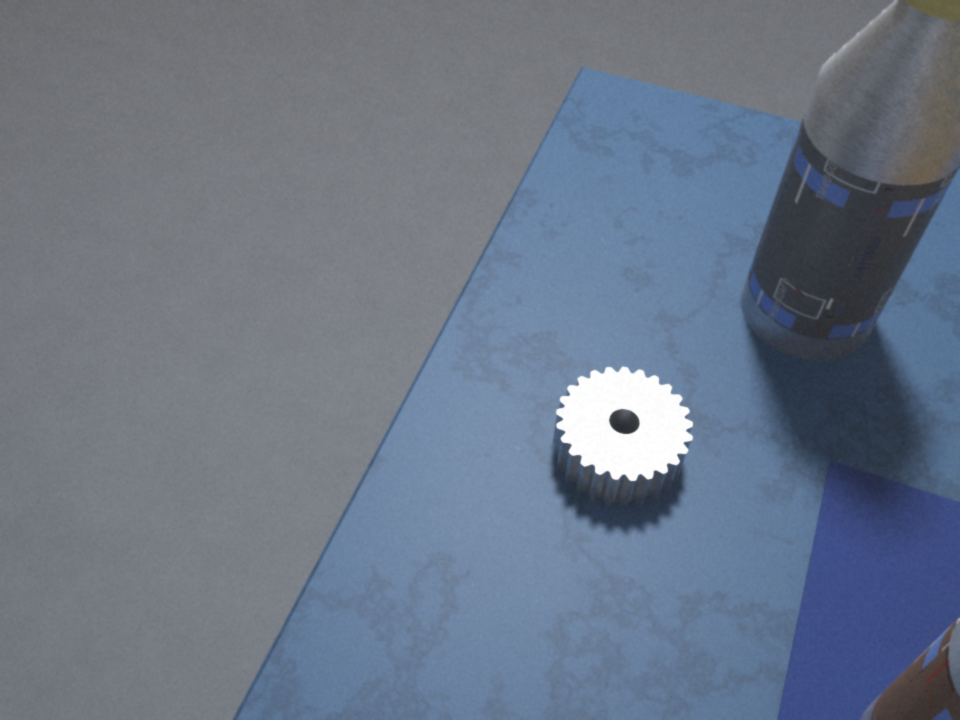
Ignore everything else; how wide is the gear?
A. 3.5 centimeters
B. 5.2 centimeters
B.
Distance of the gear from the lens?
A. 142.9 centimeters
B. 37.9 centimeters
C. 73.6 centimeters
B.
